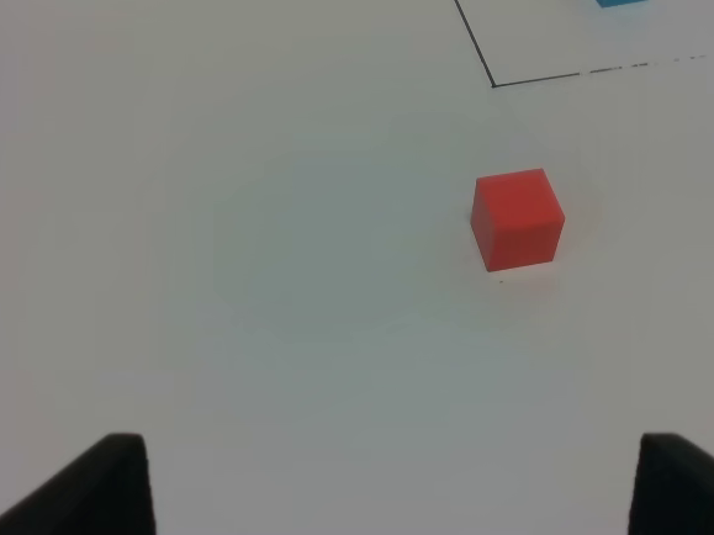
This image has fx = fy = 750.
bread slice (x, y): Not found
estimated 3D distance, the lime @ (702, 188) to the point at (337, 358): Not in the image
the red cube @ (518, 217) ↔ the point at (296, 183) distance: 16.2 cm
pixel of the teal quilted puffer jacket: Can't see any teal quilted puffer jacket
